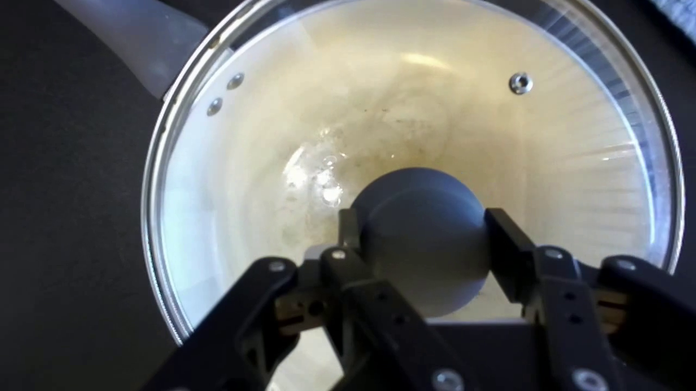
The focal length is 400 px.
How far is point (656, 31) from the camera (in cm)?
27.5
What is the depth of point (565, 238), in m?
0.236
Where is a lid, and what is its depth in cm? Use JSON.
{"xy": [493, 91], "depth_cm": 23.6}
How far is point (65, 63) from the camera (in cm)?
27.8
